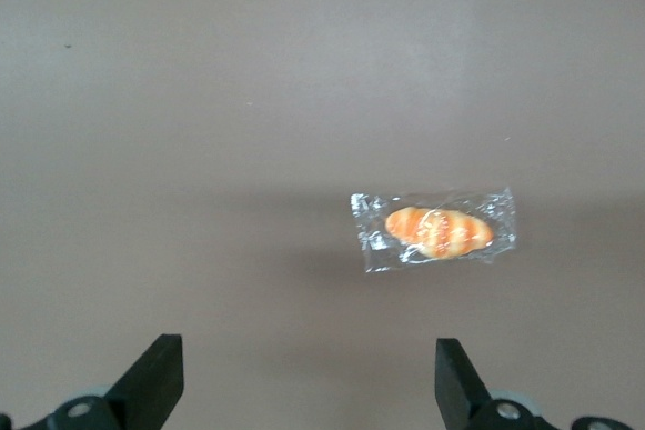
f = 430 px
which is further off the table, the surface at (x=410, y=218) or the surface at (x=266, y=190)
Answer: the surface at (x=410, y=218)
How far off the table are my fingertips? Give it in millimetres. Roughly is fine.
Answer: 402 millimetres
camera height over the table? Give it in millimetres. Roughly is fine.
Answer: 555 millimetres
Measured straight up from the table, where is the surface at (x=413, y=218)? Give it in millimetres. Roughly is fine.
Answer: 24 millimetres
